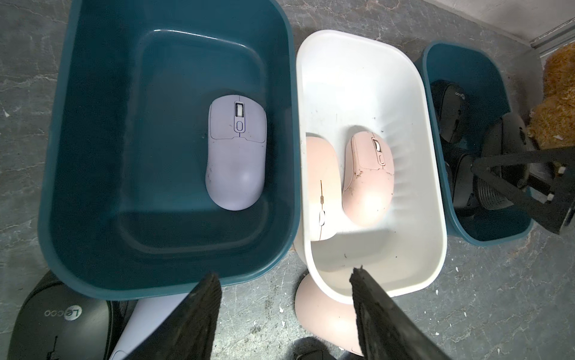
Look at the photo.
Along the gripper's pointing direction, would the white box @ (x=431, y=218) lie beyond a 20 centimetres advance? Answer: No
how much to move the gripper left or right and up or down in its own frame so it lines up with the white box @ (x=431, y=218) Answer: You'd move 6.2 inches right and 2.1 inches down.
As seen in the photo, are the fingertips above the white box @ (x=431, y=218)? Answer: No.
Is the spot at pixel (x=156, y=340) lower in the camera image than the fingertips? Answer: Yes.
